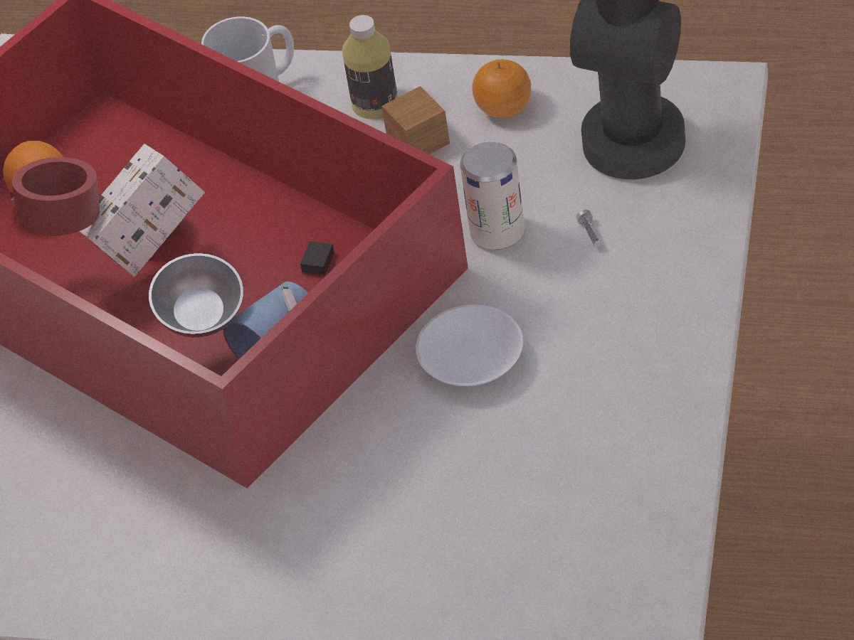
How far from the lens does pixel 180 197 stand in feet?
10.779

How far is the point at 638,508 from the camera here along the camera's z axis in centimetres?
305.0

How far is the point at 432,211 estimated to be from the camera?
3.199 meters

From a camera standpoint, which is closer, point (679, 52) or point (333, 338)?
point (333, 338)

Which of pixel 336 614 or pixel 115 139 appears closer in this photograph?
pixel 336 614

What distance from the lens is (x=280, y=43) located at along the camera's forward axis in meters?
4.734

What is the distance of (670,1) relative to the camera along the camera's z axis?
15.409ft

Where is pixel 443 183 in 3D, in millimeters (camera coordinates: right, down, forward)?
(19, -155, 3193)

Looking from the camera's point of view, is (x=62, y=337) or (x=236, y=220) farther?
(x=236, y=220)

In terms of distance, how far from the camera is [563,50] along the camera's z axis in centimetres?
464.4

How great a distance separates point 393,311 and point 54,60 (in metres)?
0.593

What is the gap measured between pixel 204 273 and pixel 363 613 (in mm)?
473

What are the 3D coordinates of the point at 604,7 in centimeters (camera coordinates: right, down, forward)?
(20.5, -36.2, 325.0)

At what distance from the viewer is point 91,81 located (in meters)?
3.568

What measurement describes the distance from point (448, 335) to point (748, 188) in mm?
415

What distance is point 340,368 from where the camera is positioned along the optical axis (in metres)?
3.182

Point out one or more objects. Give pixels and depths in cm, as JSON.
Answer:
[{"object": "can", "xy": [492, 195], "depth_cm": 326.2}]

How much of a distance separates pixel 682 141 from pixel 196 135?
60.9cm
